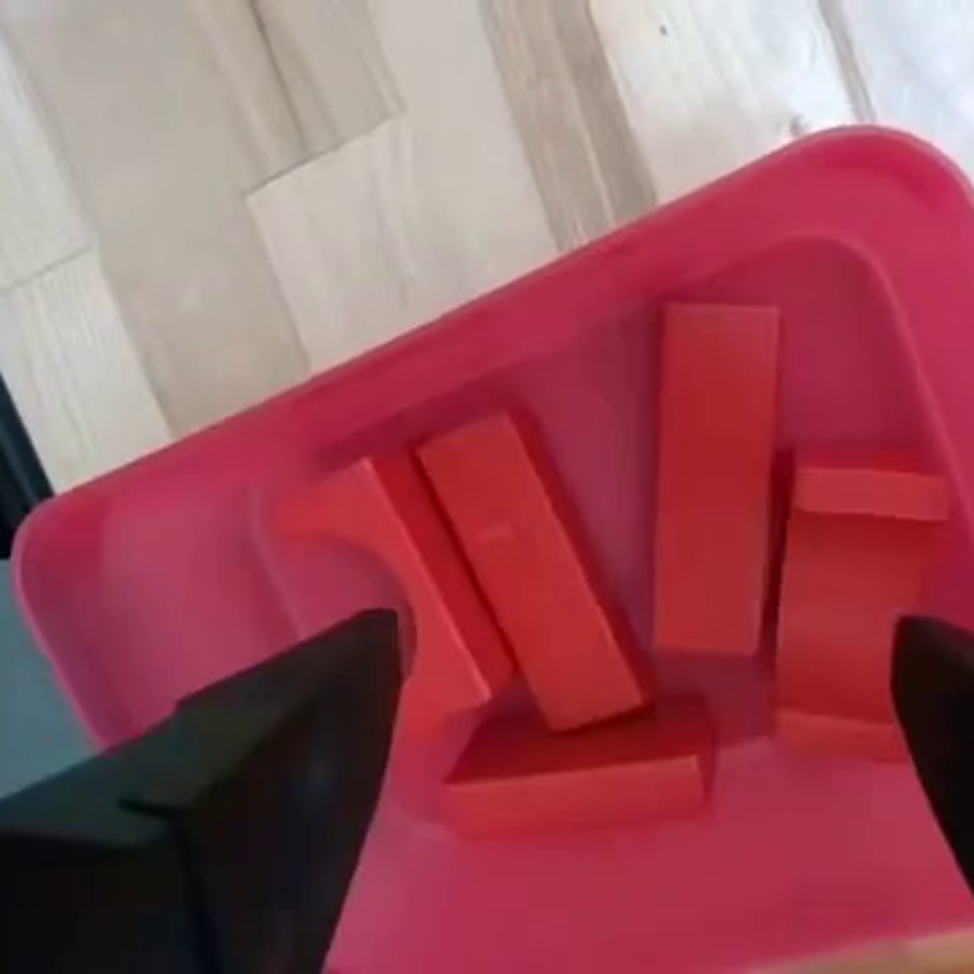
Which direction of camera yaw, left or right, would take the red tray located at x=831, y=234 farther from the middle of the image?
left
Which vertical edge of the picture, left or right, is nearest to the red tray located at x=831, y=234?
right
